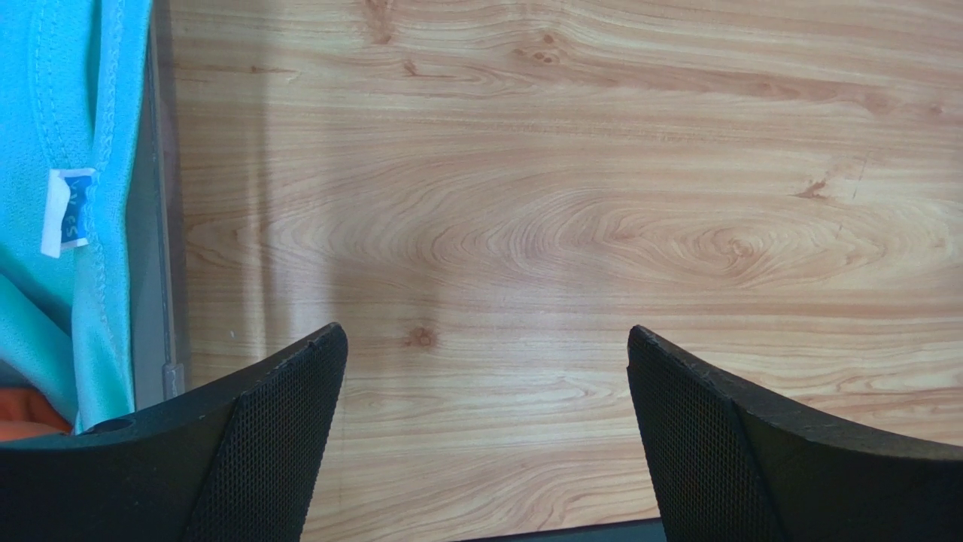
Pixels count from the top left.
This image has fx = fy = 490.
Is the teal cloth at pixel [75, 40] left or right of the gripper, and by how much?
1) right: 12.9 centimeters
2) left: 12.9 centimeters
2
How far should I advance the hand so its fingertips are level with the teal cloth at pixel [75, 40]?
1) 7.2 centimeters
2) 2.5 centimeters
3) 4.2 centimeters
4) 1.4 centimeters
1
